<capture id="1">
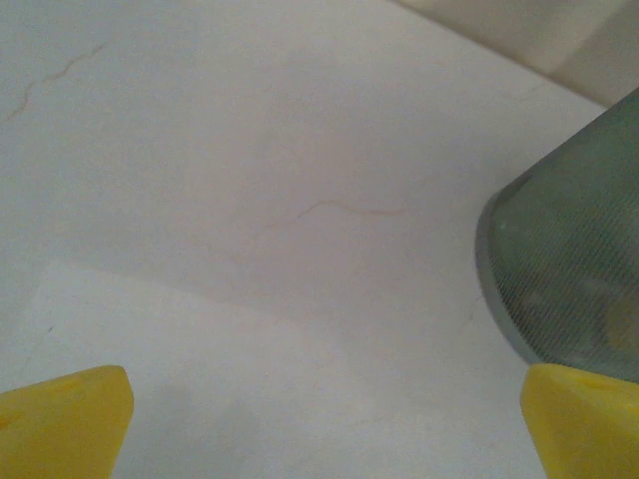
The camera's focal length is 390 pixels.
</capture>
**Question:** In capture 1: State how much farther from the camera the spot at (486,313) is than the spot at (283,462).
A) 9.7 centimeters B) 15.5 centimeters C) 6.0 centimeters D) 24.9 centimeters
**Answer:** A

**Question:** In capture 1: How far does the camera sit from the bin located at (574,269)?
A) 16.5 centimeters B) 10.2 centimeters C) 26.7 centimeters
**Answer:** C

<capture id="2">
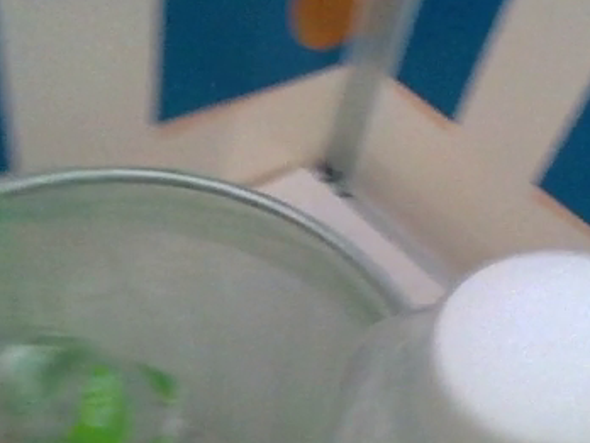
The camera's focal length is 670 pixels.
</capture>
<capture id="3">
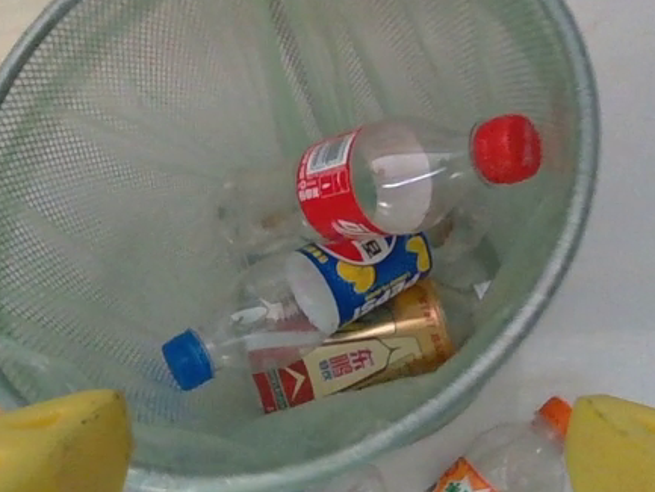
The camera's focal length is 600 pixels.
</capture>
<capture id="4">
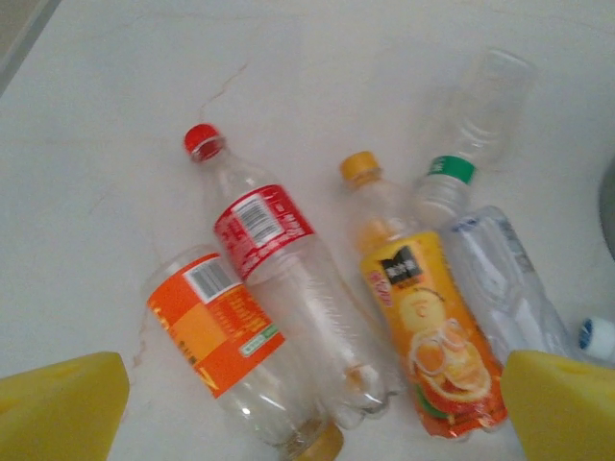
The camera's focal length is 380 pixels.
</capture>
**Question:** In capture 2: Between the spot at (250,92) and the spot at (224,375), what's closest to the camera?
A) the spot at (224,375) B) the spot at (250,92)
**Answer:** A

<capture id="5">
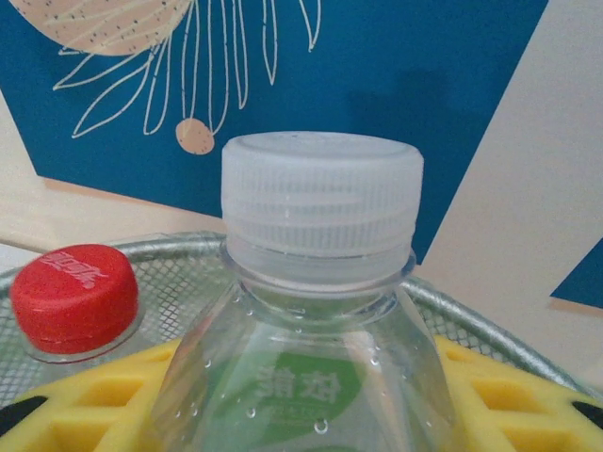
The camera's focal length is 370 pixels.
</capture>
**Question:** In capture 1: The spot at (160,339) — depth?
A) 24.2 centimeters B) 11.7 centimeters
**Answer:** A

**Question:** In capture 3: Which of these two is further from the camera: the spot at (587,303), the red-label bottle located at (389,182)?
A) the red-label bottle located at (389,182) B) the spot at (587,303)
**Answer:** B

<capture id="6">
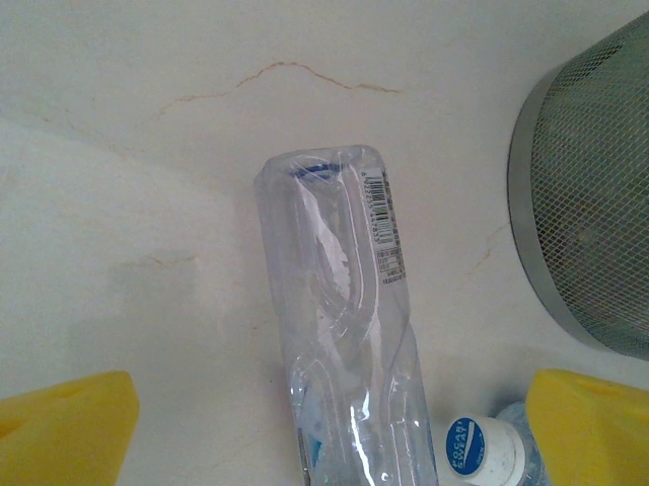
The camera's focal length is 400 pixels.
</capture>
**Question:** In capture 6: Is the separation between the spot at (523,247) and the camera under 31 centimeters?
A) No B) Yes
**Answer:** B

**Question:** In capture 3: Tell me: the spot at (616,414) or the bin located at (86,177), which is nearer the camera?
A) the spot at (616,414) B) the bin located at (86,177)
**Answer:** A

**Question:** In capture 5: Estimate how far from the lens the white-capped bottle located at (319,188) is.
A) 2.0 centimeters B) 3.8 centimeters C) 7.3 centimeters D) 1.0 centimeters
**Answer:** C

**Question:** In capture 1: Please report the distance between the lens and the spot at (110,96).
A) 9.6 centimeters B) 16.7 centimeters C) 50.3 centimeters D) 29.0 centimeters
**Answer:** D

